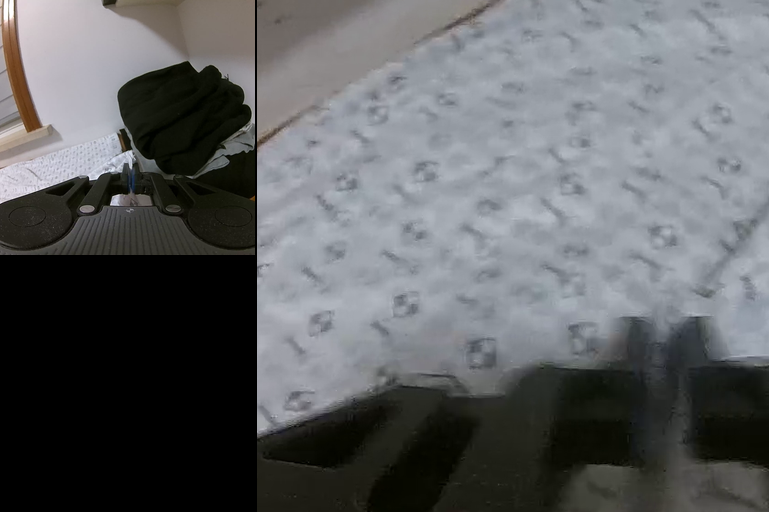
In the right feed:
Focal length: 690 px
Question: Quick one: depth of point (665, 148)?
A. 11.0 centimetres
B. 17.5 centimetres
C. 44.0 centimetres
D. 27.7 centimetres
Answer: D

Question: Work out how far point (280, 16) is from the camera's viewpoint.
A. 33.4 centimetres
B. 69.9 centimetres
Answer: A

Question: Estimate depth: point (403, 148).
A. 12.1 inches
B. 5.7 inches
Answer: A

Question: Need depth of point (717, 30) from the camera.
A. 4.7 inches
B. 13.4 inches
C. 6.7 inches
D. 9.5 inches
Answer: B

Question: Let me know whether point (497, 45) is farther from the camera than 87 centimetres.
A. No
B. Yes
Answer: A

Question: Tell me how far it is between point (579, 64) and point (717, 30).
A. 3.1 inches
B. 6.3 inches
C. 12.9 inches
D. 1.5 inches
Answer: A

